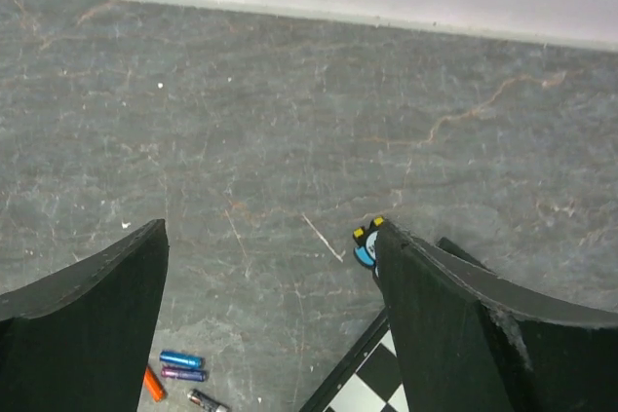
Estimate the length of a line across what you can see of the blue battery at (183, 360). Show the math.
Actual size ≈ 4.4 cm
Endpoints: (160, 355), (202, 364)
Size in pixels = √((202 - 160)² + (364 - 355)²) = 43 px
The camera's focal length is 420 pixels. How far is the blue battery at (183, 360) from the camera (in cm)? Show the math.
Depth = focal length × actual size / size in pixels = 420 × 4.4 / 43 = 43.0 cm
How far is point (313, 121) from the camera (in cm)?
52.5
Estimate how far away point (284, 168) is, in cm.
50.2
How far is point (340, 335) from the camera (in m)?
0.41
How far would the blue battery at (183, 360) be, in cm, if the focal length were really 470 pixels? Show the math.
Depth = focal length × actual size / size in pixels = 470 × 4.4 / 43 = 48.1 cm
